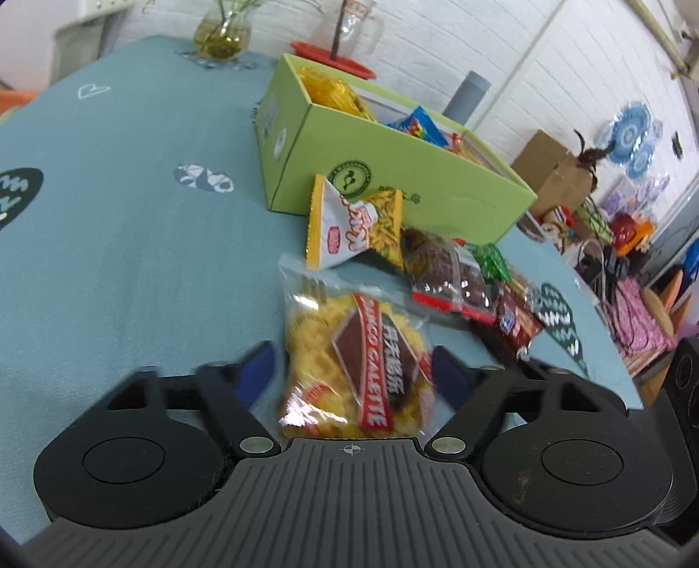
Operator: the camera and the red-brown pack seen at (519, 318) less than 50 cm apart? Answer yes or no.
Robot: Yes
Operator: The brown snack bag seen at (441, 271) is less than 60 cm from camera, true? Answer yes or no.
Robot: Yes
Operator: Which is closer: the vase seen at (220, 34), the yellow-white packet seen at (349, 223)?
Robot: Weighing the vase seen at (220, 34) against the yellow-white packet seen at (349, 223) for camera distance, the nearer is the yellow-white packet.
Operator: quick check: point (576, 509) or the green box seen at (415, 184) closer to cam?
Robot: Checking point (576, 509) against the green box seen at (415, 184), the one with less depth is point (576, 509).
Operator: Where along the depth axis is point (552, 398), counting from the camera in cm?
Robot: The depth of point (552, 398) is 7.1 cm.
